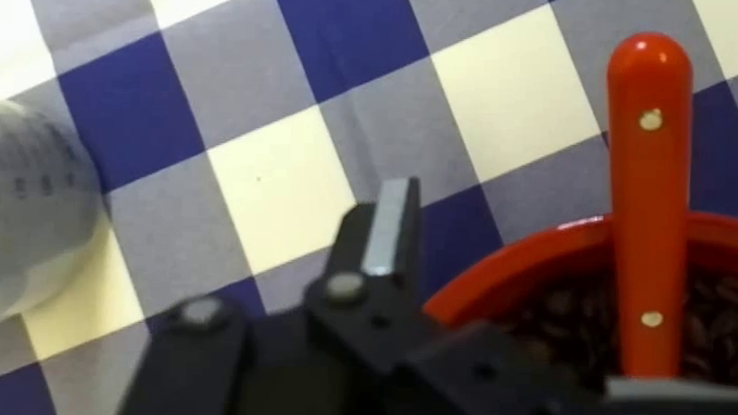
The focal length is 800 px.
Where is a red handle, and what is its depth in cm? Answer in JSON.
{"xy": [648, 66], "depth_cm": 16.3}
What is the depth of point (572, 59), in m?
0.251
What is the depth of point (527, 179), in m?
0.252
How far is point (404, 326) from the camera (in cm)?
10.6
